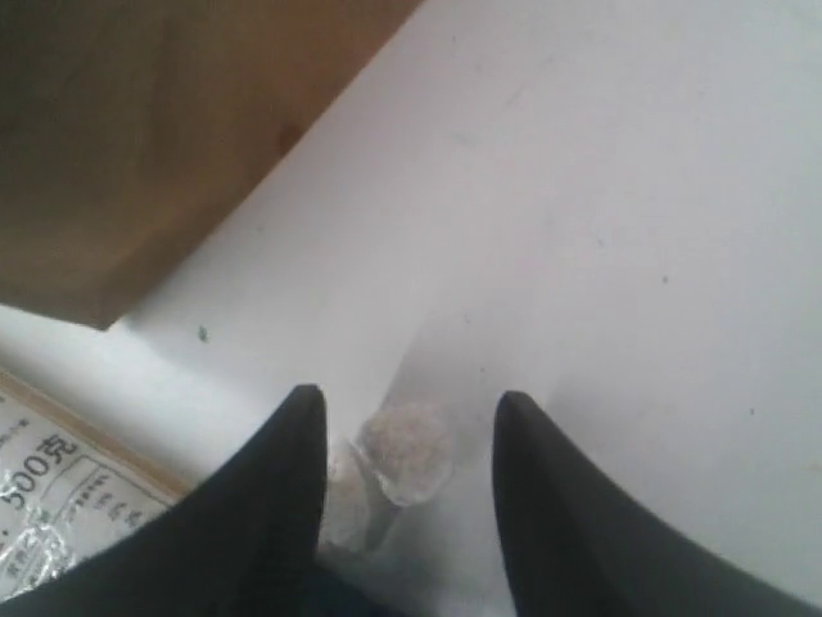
Euclidean distance to the brown paper bag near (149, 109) from fingertips = 0.08 metres
